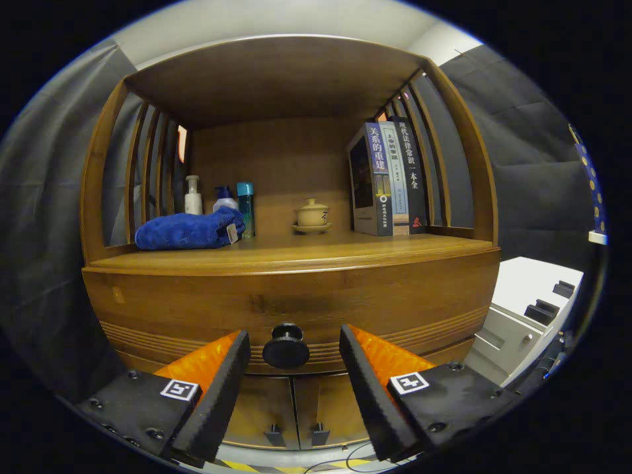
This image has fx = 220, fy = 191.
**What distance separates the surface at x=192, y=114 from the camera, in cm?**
About 42.7cm from the camera.

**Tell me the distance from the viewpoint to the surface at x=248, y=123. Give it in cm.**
The depth is 54.7cm.

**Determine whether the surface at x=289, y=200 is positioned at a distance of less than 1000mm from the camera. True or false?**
true

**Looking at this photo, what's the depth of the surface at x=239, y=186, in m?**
It's roughly 0.521m from the lens.

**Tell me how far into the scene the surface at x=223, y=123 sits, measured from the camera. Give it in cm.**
52.3cm from the camera.

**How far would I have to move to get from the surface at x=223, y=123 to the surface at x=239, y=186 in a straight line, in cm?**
Roughly 25.8cm in a straight line.

